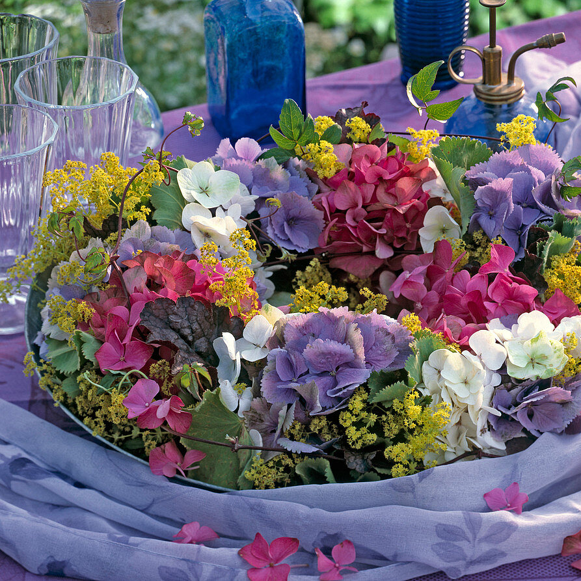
**Question:** real length of the purple hydrangea blossom at <328, 358>?
**Answer:** 0.092 m

**Question:** What's the as-the-crow-flies distance from the drinking glass at <84, 105> to the purple hydrangea blossom at <328, 358>?
**Answer:** 0.260 m

**Question:** Hey, how wide's the drinking glass at <84, 105>?
**Answer:** 0.087 m

**Question:** Measure the straight-line distance from the brown vine stem at <249, 447> to the pink hydrangea blossom at <373, 208>.
**Answer:** 0.190 m

**Question:** Exceeds 0.11 m in width: the pink hydrangea blossom at <373, 208>? (yes/no)
**Answer:** No

